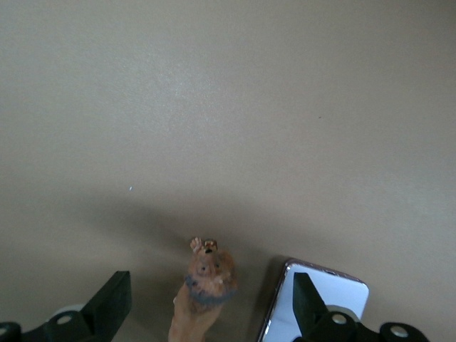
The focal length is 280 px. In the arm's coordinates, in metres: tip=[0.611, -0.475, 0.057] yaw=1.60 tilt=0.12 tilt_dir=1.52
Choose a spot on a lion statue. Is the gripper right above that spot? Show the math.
Lion statue: pixel (209, 277)
Where the gripper would land: (212, 277)
Error right in the image ~ -0.003 m
Error up in the image ~ 0.000 m
Image right, in the arm's axes = (cos(yaw), sin(yaw)) = (cos(1.60), sin(1.60)) = (-0.029, 1.000)
Image up, in the arm's axes = (-sin(yaw), cos(yaw)) = (-1.000, -0.029)
Move = error right * image right + error up * image up = -0.003 * (-0.029, 1.000) + 0.000 * (-1.000, -0.029) = (0.000, -0.003) m
New position = tip + move = (0.611, -0.475) + (0.000, -0.003) = (0.611, -0.478) m
Length of the move = sqrt(0.000**2 + (-0.003)**2) = 0.003 m
Lined up (within 0.02 m)? 0.003 < 0.02, so yes
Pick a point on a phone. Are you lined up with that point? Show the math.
Phone: pixel (349, 296)
Where the gripper would land: (212, 277)
Error right in the image ~ 0.117 m
Error up in the image ~ -0.050 m
Image right, in the arm's axes = (cos(yaw), sin(yaw)) = (cos(1.60), sin(1.60)) = (-0.029, 1.000)
Image up, in the arm's axes = (-sin(yaw), cos(yaw)) = (-1.000, -0.029)
Move = error right * image right + error up * image up = 0.117 * (-0.029, 1.000) + (-0.050) * (-1.000, -0.029) = (0.047, 0.118) m
New position = tip + move = (0.611, -0.475) + (0.047, 0.118) = (0.658, -0.357) m
Length of the move = sqrt(0.047**2 + 0.118**2) = 0.127 m
Lined up (within 0.02 m)? 0.127 >= 0.02, so no
